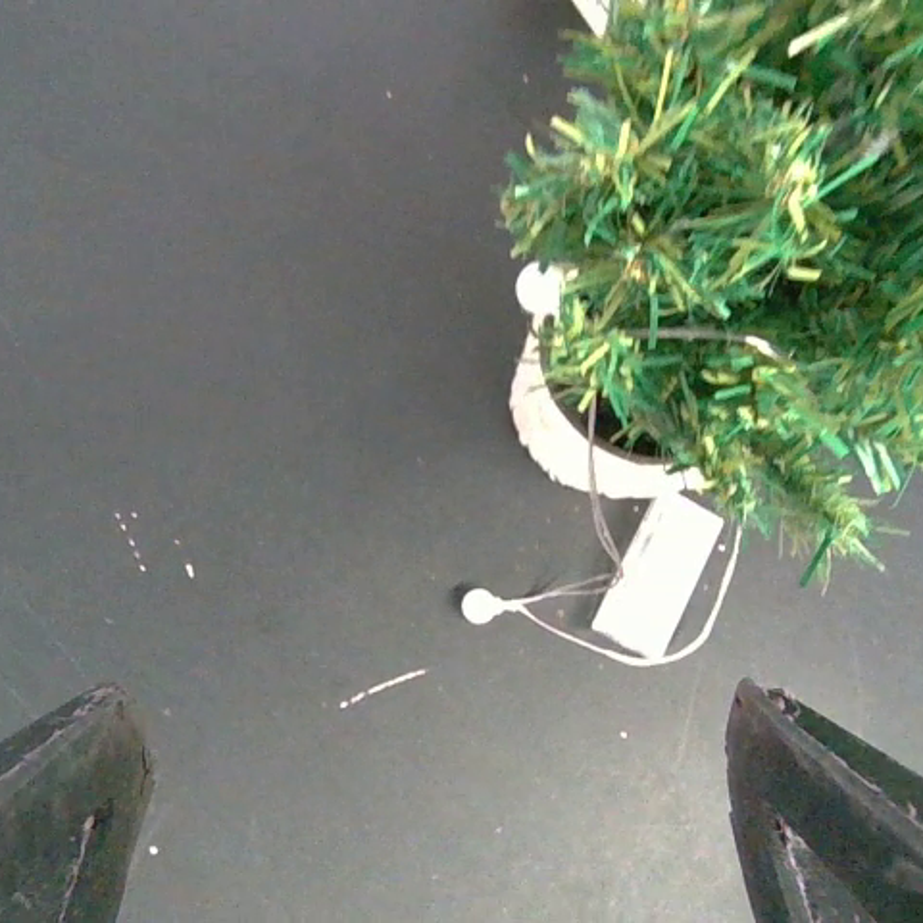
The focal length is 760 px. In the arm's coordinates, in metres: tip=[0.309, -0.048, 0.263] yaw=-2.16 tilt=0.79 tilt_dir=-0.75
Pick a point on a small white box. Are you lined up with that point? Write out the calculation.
Small white box: pixel (641, 610)
Where the gripper would land if it went straight down: (350, 724)
Gap right in the image ≈ 0.135 m
Gap up in the image ≈ 0.053 m
Image right, in the arm's axes = (cos(yaw), sin(yaw)) = (cos(-2.16), sin(-2.16)) = (-0.556, -0.831)
Image up, in the arm's axes = (-sin(yaw), cos(yaw)) = (0.831, -0.556)
Move = gap right * image right + gap up * image up = 0.135 * (-0.556, -0.831) + 0.053 * (0.831, -0.556) = (-0.031, -0.142) m
Target = tip + move = (0.309, -0.048) + (-0.031, -0.142) = (0.278, -0.190) m
Distance to move = sqrt((-0.031)^2 + (-0.142)^2) = 0.145 m
Lined up (within 0.02 m)? 0.145 >= 0.02, so no
